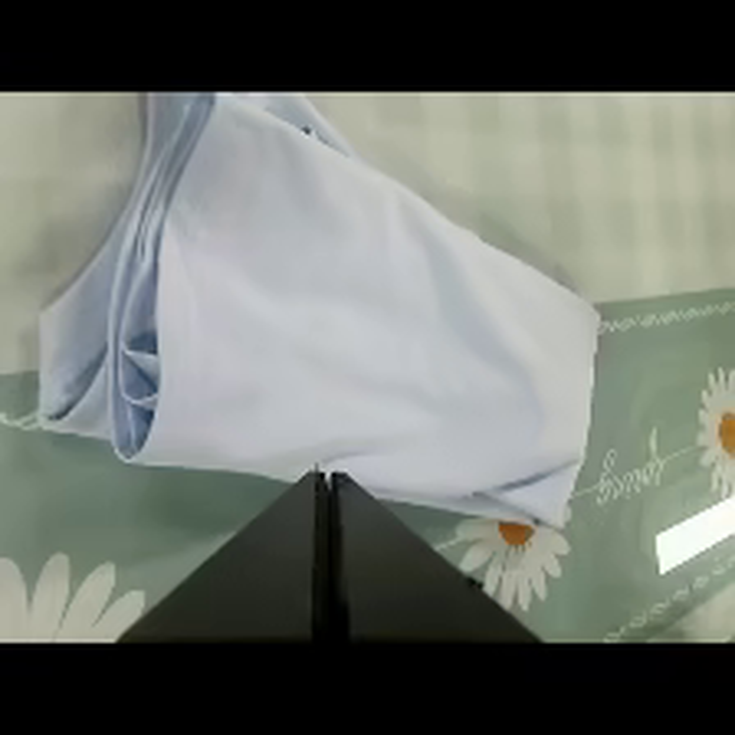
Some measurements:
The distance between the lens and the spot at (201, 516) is 36 cm.
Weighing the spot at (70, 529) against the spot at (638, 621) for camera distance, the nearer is the spot at (70, 529).
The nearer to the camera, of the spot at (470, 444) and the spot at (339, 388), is the spot at (339, 388).
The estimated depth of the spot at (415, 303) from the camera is 45 cm.
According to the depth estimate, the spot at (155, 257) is 35 cm from the camera.
